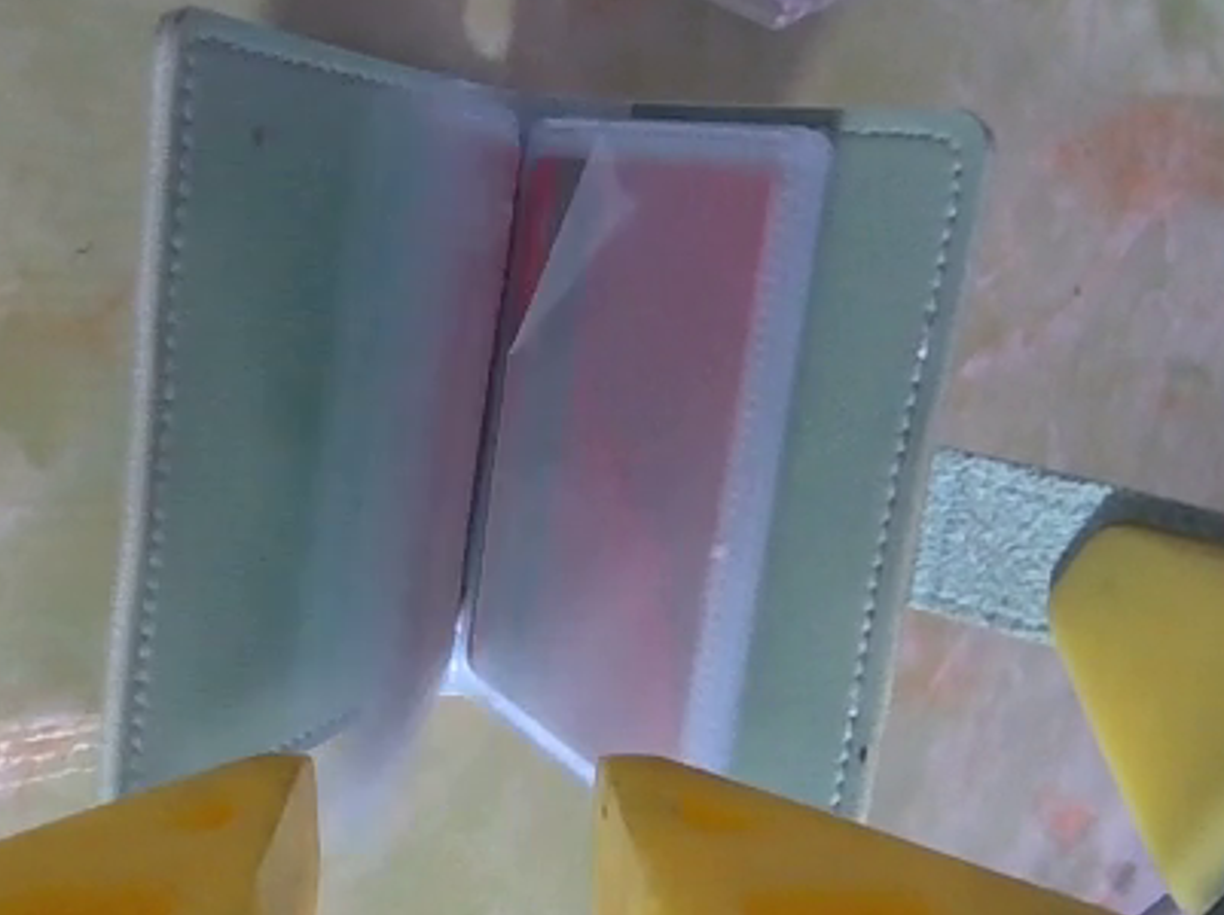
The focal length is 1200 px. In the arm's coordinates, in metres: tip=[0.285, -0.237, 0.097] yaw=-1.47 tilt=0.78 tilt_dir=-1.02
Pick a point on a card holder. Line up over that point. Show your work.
Card holder: at (309, 401)
Going straight down, the gripper lands at: (33, 494)
Offset right in the picture ~ 0.034 m
Offset up in the picture ~ 0.010 m
Picture right, in the arm's axes = (cos(yaw), sin(yaw)) = (cos(-1.47), sin(-1.47)) = (0.101, -0.995)
Picture up, in the arm's axes = (-sin(yaw), cos(yaw)) = (0.995, 0.101)
Move = offset right * picture right + offset up * picture up = 0.034 * (0.101, -0.995) + 0.010 * (0.995, 0.101) = (0.013, -0.033) m
Goal = tip + move = (0.285, -0.237) + (0.013, -0.033) = (0.298, -0.270) m
Length of the move = sqrt(0.013**2 + (-0.033)**2) = 0.035 m
Lined up to begin with (within 0.02 m)? 0.035 >= 0.02, so no
